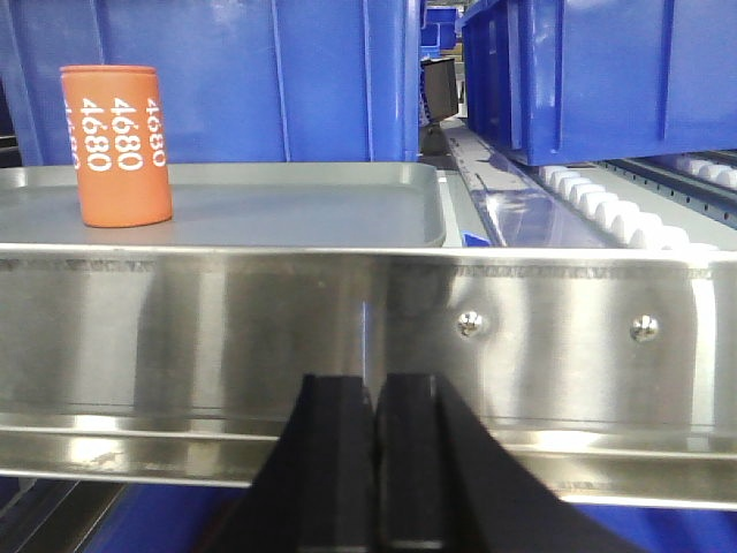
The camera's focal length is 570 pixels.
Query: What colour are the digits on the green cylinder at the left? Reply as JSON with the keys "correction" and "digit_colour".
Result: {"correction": "The cylinder is orange, not green.", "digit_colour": "white"}
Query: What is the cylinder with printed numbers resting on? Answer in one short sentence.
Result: It is resting on a flat grey surface.
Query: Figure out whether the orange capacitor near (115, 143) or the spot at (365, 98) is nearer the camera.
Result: The orange capacitor near (115, 143).
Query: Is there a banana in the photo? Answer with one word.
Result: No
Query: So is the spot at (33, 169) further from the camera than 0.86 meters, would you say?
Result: No.
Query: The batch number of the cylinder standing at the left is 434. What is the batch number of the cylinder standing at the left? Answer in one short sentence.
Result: Its batch number is 434.
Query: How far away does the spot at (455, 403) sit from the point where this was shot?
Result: About 0.101 meters.
